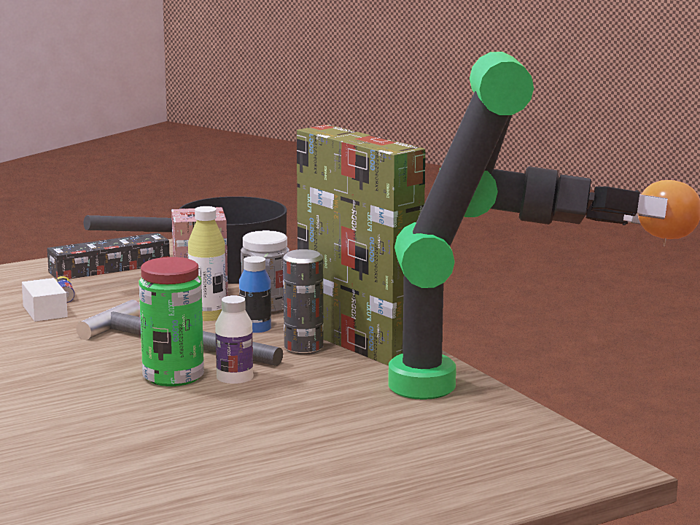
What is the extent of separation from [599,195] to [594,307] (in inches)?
94.06

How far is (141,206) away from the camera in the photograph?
17.099ft

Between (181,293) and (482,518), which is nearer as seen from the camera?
(482,518)

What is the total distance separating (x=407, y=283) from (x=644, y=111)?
138.62 inches

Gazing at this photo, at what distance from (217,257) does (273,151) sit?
3848 mm

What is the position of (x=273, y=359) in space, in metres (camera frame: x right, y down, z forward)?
(-0.100, 0.126, 2.023)

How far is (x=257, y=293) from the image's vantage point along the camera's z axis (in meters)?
2.14

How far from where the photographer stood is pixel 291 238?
190.85 inches

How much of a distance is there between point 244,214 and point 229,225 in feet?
0.55

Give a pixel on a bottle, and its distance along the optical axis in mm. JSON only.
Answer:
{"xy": [208, 260], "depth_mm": 2179}

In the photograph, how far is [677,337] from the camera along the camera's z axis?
399.0 cm

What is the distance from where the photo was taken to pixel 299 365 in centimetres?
203.7

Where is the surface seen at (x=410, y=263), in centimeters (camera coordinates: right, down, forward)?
(7.4, 0.1, 187.5)

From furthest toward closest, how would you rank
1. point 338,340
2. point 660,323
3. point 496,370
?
point 660,323 > point 496,370 > point 338,340

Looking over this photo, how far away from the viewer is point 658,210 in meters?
1.88

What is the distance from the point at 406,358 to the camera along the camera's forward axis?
193.6cm

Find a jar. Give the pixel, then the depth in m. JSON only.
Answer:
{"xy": [171, 321], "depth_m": 1.933}

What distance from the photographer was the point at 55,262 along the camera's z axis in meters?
2.38

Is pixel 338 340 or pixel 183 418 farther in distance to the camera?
pixel 338 340
